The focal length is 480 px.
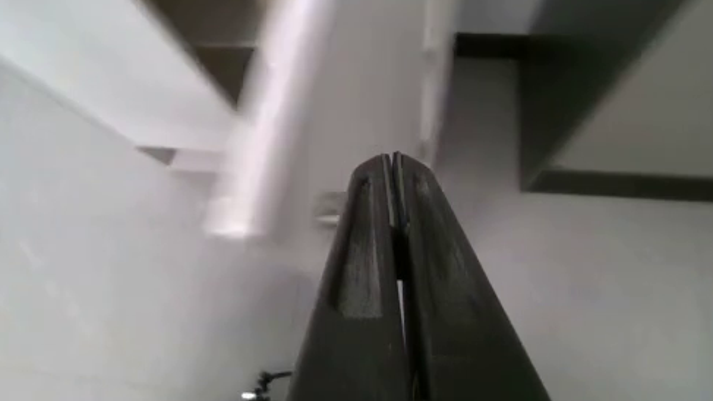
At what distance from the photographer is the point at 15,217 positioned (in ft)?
3.628

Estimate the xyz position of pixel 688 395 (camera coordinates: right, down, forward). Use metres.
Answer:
(0.585, 0.345, 0.851)

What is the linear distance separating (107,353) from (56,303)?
0.544 ft

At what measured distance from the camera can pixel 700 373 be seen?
85.6 centimetres

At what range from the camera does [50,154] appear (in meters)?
1.119

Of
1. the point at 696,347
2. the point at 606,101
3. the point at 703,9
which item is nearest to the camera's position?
the point at 703,9

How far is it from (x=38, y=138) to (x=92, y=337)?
483mm

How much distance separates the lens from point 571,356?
890 mm

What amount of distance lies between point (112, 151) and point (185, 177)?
19.1 cm

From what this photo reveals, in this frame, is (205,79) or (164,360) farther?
(164,360)

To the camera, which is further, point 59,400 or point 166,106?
point 59,400

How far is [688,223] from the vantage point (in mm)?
904

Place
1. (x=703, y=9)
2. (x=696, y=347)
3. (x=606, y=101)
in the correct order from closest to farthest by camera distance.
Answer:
(x=703, y=9)
(x=606, y=101)
(x=696, y=347)

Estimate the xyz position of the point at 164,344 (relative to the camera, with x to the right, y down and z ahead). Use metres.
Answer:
(-0.400, 0.300, 1.014)

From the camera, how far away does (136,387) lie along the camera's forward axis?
1.008 m

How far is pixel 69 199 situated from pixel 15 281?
0.216 metres

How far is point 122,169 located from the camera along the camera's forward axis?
1.087m

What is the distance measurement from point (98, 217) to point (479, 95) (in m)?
0.870

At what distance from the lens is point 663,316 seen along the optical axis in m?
0.881

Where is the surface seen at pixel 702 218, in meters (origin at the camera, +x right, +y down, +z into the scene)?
(0.648, 0.034, 0.904)

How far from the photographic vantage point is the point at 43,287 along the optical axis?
107.0cm

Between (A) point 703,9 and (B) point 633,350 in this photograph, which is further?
(B) point 633,350

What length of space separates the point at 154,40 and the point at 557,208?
2.508ft
